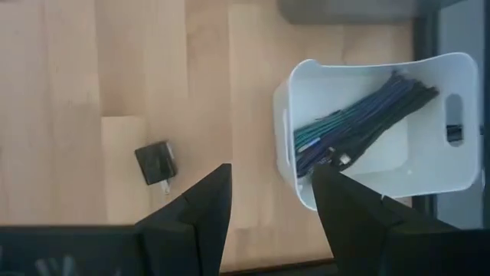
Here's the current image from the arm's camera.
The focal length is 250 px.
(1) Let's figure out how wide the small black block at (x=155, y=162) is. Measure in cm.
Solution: 3.2
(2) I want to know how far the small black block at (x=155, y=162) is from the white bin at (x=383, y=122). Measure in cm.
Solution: 24.7
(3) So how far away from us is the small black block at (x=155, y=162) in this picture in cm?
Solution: 24.5
